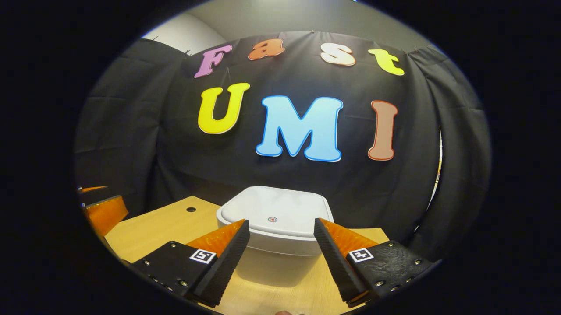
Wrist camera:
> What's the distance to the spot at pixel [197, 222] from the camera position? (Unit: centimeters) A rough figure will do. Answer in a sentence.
Seen from the camera, the spot at pixel [197, 222] lies at a depth of 49 cm.
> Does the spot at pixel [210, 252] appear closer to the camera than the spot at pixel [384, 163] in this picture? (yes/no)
yes
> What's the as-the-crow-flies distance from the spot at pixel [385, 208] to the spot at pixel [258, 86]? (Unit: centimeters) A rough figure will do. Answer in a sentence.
The 3D distance between the spot at pixel [385, 208] and the spot at pixel [258, 86] comes to 90 cm.
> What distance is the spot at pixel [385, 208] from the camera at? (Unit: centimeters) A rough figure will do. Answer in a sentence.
Looking through the camera, the spot at pixel [385, 208] is about 52 cm away.
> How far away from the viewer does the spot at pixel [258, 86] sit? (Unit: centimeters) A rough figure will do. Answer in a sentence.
The z-distance from the camera to the spot at pixel [258, 86] is 55 cm.
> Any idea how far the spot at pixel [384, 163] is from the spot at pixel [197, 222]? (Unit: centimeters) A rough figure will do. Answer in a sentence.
Between the spot at pixel [384, 163] and the spot at pixel [197, 222], the distance is 89 cm.
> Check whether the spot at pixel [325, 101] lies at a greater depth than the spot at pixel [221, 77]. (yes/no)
no
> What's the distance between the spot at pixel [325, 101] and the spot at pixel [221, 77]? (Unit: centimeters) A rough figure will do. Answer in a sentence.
Measured in 3D, the distance from the spot at pixel [325, 101] to the spot at pixel [221, 77] is 56 cm.
